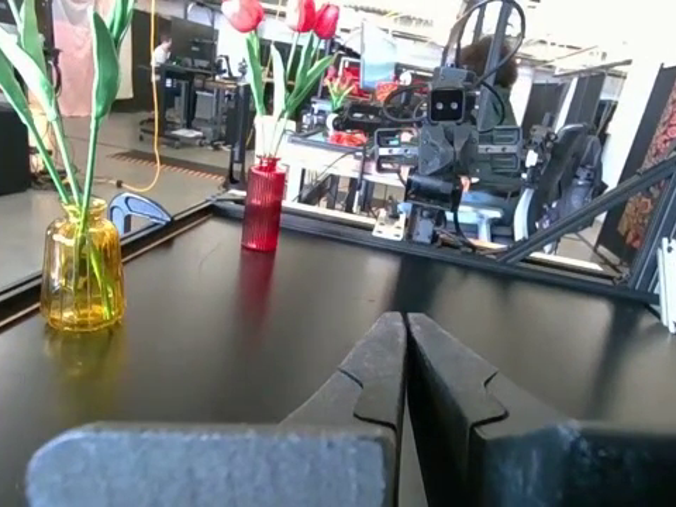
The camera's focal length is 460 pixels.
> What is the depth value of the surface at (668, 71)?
Around 10.7 feet.
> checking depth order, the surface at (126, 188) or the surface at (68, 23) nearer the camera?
The surface at (126, 188).
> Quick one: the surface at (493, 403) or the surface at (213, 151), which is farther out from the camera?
The surface at (213, 151).
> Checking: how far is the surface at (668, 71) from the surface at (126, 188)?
Around 14.1 feet.
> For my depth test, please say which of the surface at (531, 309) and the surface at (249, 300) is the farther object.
The surface at (531, 309).
